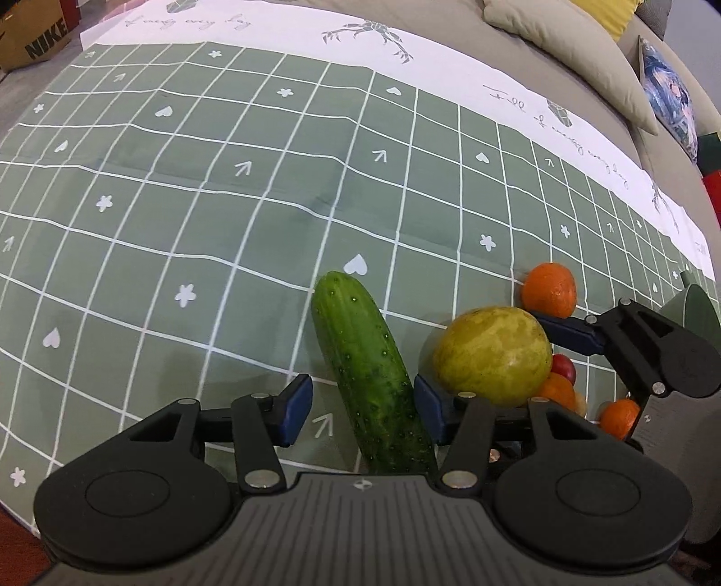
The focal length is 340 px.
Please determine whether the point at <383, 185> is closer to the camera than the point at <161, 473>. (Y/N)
N
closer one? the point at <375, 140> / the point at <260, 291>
the point at <260, 291>
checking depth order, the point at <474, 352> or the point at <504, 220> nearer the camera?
the point at <474, 352>
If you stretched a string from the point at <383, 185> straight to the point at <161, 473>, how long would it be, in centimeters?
22.8cm
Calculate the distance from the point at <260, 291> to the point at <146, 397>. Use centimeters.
9.3cm
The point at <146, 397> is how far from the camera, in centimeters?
15.5cm
